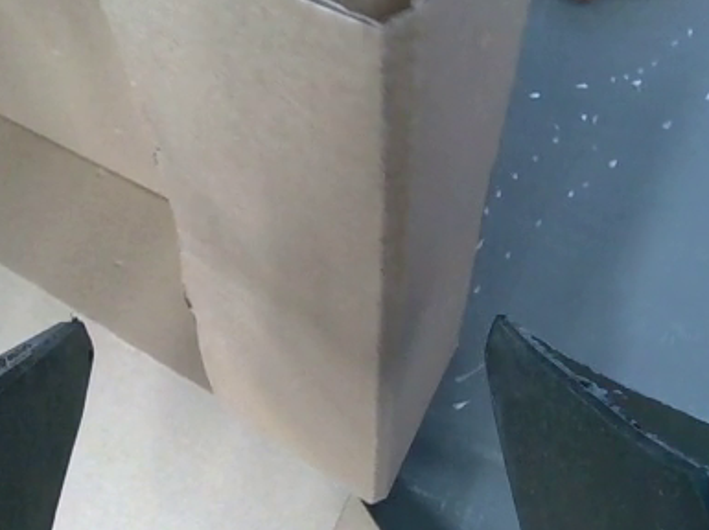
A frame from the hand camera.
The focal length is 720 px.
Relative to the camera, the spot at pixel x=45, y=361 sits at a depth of 12.1 centimetres.
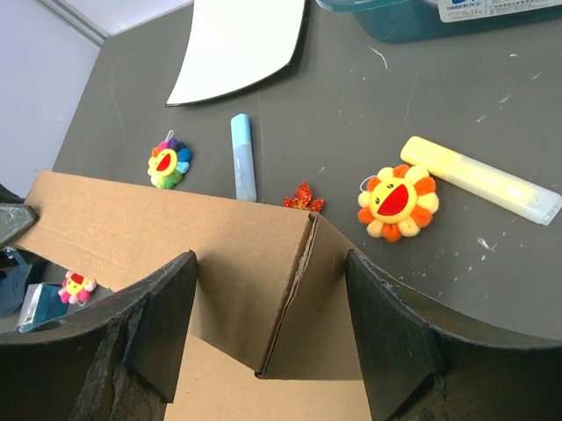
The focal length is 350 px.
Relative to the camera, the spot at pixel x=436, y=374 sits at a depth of 6.7 centimetres.
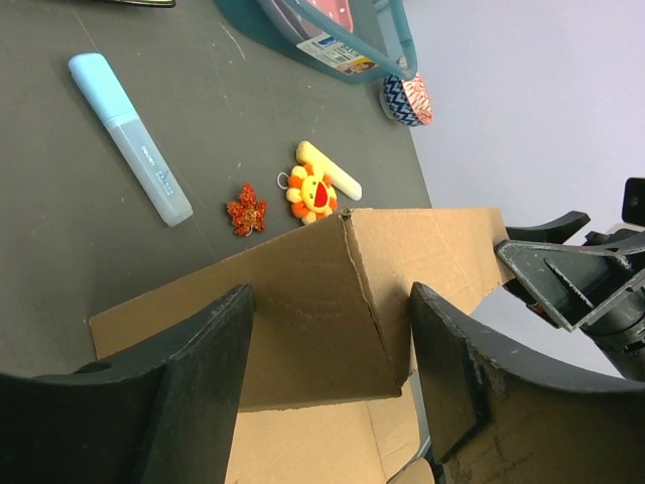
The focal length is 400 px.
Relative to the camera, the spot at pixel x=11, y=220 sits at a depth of 20.3 centimetres.
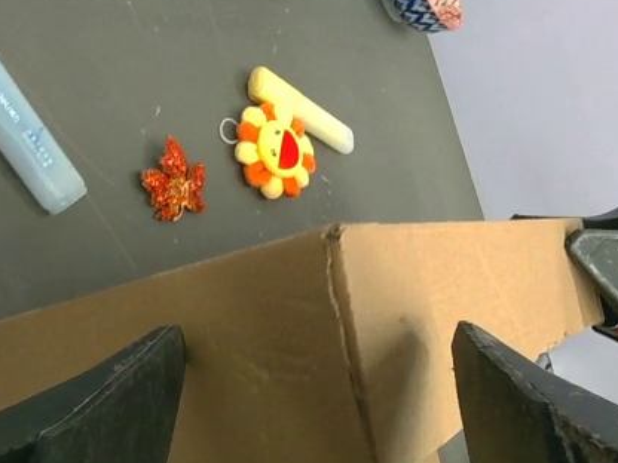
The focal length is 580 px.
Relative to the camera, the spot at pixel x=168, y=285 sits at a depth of 15.9 centimetres.
